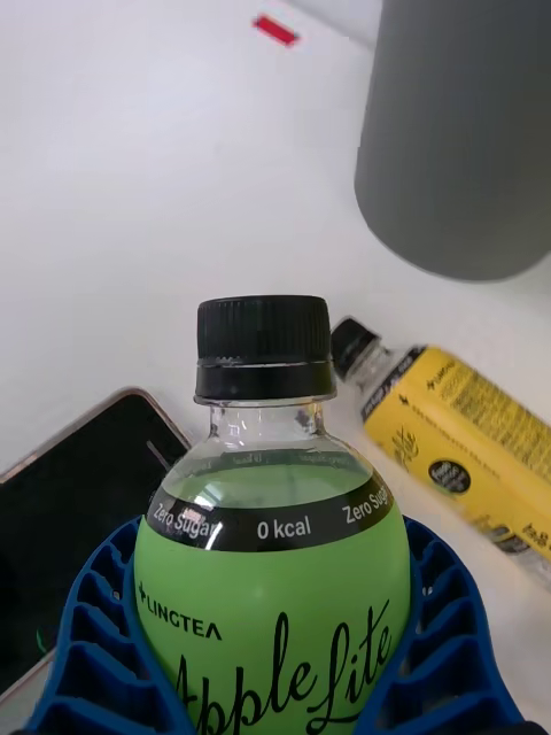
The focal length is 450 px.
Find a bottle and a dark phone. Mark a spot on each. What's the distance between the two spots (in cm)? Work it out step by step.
Bottle: pixel (498, 465), depth ≈ 20.1 cm
Dark phone: pixel (52, 511), depth ≈ 20.5 cm
Offset in the image plane ≈ 20.4 cm
Depth offset = 20.5 − 20.1 = 0.4 cm
Total distance = √(offset in the image plane² + depth offset²) = √(20.4² + 0.4²) = 20.4 cm
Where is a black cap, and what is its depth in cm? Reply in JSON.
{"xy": [347, 340], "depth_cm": 24.0}
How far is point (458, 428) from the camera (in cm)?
20.6
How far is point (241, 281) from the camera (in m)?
0.30
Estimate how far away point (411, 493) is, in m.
0.26
